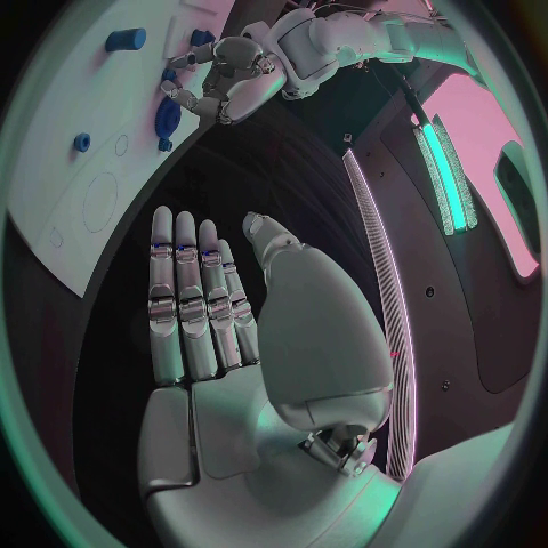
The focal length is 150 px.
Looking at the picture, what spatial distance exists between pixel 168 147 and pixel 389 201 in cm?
235.0

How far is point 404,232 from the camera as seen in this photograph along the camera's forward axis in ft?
4.454

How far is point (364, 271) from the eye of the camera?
145.4 cm

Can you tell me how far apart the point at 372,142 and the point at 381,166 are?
590 mm

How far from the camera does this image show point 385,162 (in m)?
1.714

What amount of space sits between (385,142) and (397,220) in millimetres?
1257

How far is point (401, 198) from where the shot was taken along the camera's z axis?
1434mm

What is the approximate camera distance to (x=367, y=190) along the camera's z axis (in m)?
2.047

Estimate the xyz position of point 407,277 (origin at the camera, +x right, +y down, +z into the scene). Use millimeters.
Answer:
(1467, 38, 1257)

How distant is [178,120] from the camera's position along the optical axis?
183 mm

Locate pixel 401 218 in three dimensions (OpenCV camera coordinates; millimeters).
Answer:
(1596, -534, 1417)

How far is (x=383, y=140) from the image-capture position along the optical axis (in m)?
1.764

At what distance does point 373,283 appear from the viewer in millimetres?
1537

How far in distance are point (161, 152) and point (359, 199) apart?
2705 millimetres

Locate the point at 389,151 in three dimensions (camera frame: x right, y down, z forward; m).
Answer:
(1.835, -1.497, 1.635)

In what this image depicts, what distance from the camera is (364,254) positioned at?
159.6cm
